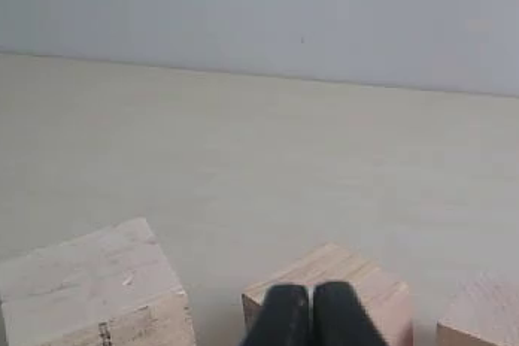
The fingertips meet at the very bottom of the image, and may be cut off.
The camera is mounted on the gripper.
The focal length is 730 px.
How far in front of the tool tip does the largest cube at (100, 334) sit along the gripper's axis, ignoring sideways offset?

176 millimeters

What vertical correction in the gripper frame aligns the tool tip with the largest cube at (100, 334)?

down: 125 millimeters

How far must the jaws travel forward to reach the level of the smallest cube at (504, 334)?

181 millimeters

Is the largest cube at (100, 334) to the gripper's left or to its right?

left

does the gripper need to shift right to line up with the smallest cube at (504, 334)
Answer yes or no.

yes

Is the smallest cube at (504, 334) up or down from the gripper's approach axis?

down

